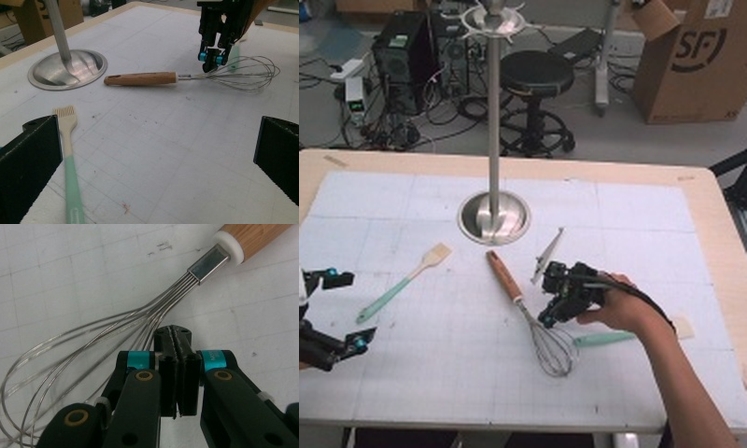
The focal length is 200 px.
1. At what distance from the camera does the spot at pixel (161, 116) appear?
About 290 mm
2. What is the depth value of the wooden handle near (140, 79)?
About 328 mm
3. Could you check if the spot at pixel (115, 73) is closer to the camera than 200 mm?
No
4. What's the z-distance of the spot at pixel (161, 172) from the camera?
About 225 mm
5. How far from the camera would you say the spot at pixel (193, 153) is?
About 245 mm
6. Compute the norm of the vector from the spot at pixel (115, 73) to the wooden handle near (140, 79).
About 69 mm
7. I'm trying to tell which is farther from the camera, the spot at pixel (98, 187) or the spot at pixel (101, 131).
The spot at pixel (101, 131)
